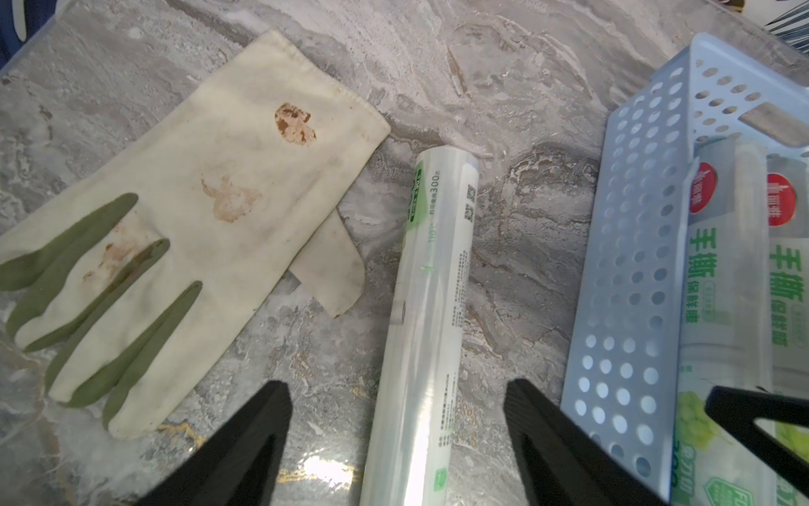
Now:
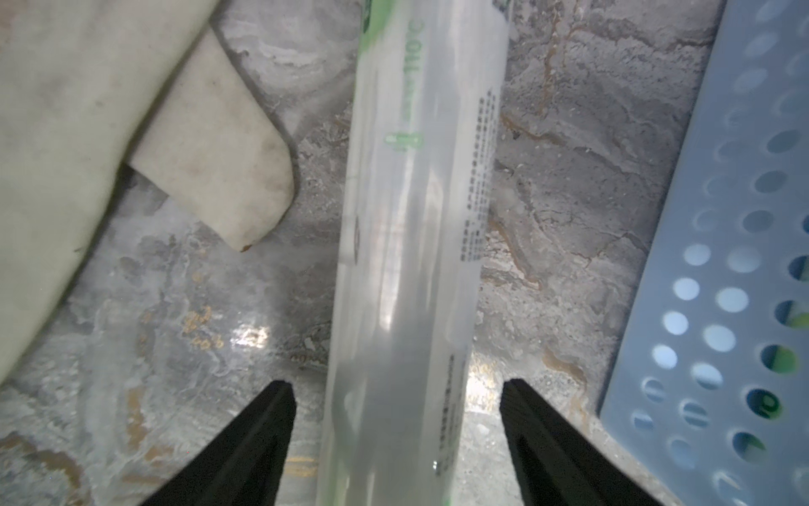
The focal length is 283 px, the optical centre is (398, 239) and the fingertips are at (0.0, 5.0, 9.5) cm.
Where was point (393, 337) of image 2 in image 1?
[419, 360]
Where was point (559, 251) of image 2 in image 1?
[513, 335]
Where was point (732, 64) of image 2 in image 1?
[609, 232]
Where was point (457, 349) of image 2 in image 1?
[451, 372]
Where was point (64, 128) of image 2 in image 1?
[270, 250]
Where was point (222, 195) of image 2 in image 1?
[330, 286]
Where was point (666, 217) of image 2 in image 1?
[578, 318]
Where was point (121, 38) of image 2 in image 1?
[302, 213]
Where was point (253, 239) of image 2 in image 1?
[341, 311]
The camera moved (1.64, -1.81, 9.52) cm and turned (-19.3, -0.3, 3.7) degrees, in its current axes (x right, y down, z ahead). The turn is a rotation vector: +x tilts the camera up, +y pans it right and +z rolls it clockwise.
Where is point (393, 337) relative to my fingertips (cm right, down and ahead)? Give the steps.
Same point in image 1: (419, 360)
Lens distortion: small, but non-square pixels can throw off triangulation
Depth by eye ≈ 7.7 cm
Right of the camera ≈ -0.1 cm
Down from the camera ≈ 2.5 cm
Offset = (right, down, depth) − fingertips = (-0.1, 2.5, 7.7) − (0.0, 5.0, 9.5) = (-0.1, -2.5, -1.8) cm
Between the fingers? no
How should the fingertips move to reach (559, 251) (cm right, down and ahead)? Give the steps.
Same point in image 1: (513, 335)
Lens distortion: small
Without the rotation = (513, 335) rotated by (19.3, 0.3, -3.7) degrees = (512, 229)
Disparity in x = 512 − 559 = -47 px
Pixels from centre = 512 − 398 = 114 px
Depth = (focal length × move right − pixels from centre × move ahead) / disparity = (283 × 1.64 − 114 × 9.52) / (-47) = (464.12 − 1085.28) / (-47) = -621.16 / (-47) = 13.2 cm
Right of the camera = (x − centre x) × depth / focal length = (559 − 398) × 13.2 / 283 = 7.5 cm
Down from the camera = (y − centre y) × depth / focal length = (251 − 239) × 13.2 / 283 = 0.6 cm
Offset = (right, down, depth) − fingertips = (7.5, 0.6, 13.2) − (0.0, 5.0, 9.5) = (7.5, -4.4, 3.7) cm
Between the fingers? no
